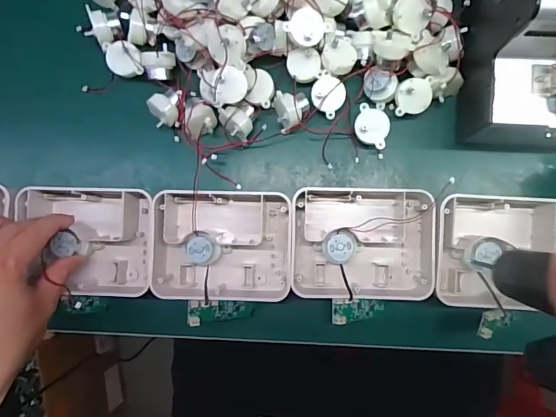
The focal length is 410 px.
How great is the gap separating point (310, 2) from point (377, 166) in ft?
0.53

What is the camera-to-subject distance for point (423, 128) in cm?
39.6

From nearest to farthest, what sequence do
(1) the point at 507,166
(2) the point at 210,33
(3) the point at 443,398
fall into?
(2) the point at 210,33, (1) the point at 507,166, (3) the point at 443,398

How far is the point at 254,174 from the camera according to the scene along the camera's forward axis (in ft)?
1.37

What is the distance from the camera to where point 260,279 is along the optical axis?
1.321 feet

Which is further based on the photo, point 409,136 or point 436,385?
point 436,385

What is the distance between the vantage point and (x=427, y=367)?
470 millimetres

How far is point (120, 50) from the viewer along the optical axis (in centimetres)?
39.7

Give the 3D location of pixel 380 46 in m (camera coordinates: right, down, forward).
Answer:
(0.092, -0.145, 0.364)

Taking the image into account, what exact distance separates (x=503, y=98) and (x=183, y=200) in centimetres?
29.5

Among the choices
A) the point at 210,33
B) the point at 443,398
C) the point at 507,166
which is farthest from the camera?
the point at 443,398

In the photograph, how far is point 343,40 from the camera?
38.8 cm

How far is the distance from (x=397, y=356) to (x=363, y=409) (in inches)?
2.83

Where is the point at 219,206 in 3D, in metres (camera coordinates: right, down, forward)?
(-0.057, -0.002, 0.405)

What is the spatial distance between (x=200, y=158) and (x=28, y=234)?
151 mm

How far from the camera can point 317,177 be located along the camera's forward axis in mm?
408

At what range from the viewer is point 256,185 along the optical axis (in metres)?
0.42

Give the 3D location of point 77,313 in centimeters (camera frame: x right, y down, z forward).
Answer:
(-19.1, 10.0, 40.2)

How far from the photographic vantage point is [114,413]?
1.05 m

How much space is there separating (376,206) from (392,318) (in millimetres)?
113

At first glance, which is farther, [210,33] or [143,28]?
[143,28]

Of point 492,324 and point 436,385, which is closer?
point 492,324

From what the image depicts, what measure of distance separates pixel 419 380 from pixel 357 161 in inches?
10.51
